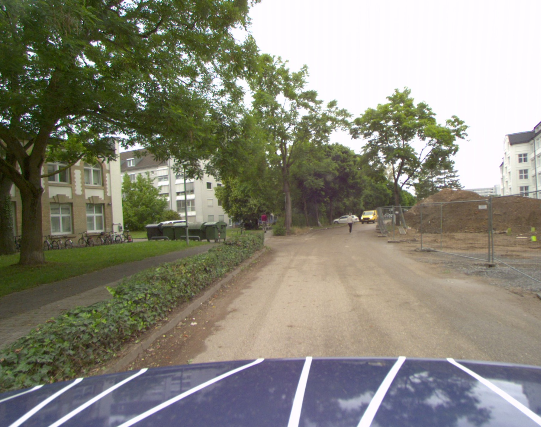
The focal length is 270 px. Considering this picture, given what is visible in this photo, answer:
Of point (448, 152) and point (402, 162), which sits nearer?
point (448, 152)

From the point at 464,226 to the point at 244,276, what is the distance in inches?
625

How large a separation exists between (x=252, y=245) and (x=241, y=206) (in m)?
27.1

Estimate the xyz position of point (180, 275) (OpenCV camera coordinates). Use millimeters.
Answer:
(-1626, 1162, 5446)

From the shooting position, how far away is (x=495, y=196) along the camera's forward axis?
18.8 meters

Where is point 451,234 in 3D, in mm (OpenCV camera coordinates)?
(11923, 1383, 16439)

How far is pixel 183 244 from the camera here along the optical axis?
60.7ft

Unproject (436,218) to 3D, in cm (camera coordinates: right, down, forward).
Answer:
(1324, 39, 2003)

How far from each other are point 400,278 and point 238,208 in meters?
31.2

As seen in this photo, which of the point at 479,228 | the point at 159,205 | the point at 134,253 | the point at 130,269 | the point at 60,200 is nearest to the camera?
the point at 130,269

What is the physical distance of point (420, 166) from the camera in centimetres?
2185

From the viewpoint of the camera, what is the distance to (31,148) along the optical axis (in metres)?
9.35

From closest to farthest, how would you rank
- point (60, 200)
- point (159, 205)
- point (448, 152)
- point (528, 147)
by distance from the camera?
point (448, 152) < point (60, 200) < point (159, 205) < point (528, 147)

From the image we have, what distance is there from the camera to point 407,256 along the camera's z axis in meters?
10.2

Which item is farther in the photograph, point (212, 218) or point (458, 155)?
point (212, 218)

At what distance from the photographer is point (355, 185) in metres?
33.8

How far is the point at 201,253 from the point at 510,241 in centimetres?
1485

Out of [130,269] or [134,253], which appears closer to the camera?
[130,269]

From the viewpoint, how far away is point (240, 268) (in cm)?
872

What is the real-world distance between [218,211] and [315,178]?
1384 inches

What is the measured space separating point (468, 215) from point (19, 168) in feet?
73.2

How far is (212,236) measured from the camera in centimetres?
1895

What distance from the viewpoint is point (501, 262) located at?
26.3ft
